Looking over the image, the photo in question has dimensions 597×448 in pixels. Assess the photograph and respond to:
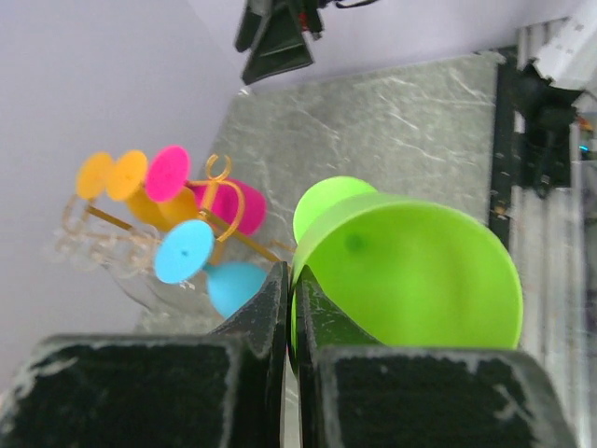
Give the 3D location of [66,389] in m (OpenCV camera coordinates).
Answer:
(-0.020, 0.014, 0.032)

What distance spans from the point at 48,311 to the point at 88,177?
318 millimetres

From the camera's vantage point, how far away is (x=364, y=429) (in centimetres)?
3.1

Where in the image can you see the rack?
(229, 200)

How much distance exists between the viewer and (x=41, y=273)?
2.181 feet

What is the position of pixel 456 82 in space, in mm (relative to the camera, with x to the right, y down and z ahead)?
(334, -302, 760)

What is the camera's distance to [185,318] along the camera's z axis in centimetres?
77.7

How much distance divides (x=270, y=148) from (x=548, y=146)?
1.906 ft

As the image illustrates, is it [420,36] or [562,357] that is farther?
[420,36]

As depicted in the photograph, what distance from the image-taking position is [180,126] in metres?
0.920

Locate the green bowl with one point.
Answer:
[410, 271]

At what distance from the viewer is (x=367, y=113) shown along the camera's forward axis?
82.8 cm

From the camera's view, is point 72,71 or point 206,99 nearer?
point 72,71

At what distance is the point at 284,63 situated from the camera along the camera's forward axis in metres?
0.378

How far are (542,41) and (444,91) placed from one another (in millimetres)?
199

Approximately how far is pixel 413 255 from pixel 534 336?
0.446m

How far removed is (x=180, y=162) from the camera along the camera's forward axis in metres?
0.449

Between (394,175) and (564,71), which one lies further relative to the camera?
(394,175)

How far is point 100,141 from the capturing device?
2.434 ft
